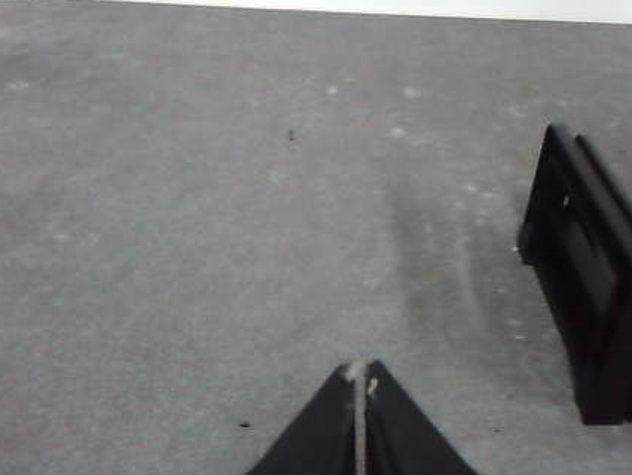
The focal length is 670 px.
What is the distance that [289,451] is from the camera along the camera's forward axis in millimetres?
91

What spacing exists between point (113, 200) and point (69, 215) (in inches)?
1.04

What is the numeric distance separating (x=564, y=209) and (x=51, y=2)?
0.591m

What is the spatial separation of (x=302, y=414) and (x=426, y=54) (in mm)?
557

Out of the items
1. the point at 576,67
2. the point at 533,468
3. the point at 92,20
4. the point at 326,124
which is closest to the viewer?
the point at 533,468

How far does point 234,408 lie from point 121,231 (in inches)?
5.65

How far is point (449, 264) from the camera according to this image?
35.8 centimetres

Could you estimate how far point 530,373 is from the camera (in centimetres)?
29.6

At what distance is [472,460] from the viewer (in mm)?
258

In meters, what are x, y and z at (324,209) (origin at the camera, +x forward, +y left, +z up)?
(0.400, -0.005, 0.017)

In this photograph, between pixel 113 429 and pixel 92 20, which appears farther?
pixel 92 20

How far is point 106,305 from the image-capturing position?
0.330 m

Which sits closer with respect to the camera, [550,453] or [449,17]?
[550,453]

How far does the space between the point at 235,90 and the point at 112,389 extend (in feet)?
1.014

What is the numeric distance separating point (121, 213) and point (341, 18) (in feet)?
1.266

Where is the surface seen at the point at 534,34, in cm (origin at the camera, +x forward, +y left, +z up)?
(66.6, -22.0, 20.4)

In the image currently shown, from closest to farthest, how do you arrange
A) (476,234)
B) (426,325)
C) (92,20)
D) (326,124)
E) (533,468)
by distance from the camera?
1. (533,468)
2. (426,325)
3. (476,234)
4. (326,124)
5. (92,20)

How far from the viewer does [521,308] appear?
0.330 metres

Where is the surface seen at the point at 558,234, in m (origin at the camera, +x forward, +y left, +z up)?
(0.321, -0.117, 0.001)

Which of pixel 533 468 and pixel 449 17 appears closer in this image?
pixel 533 468

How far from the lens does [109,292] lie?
13.26 inches

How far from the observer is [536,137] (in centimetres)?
48.3

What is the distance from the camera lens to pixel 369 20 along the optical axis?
690mm
